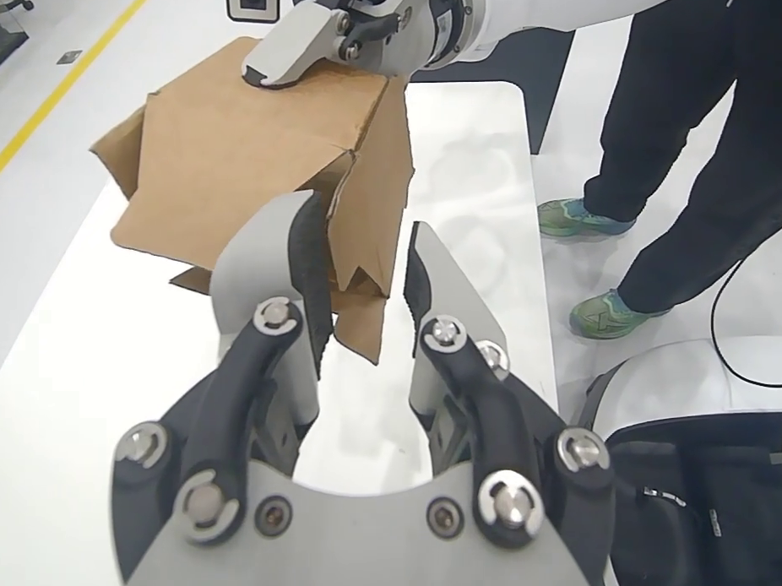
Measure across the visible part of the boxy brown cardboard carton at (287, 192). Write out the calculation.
Physical span ≈ 13.7 cm
Edge pixels: (97, 142), (400, 223)
Span in the image = √((400 − 97)² + (223 − 142)²) = 314 px
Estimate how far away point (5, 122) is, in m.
1.892
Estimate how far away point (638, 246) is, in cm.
113.7
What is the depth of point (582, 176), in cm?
129.8
